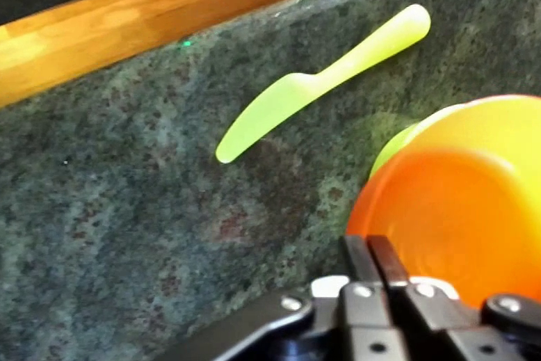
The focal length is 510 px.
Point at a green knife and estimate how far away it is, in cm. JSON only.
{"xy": [297, 88], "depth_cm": 32.1}
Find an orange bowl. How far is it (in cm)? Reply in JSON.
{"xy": [504, 202], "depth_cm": 20.9}
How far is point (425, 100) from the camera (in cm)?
35.8
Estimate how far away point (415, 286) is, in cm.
13.1
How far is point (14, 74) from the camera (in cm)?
106.5
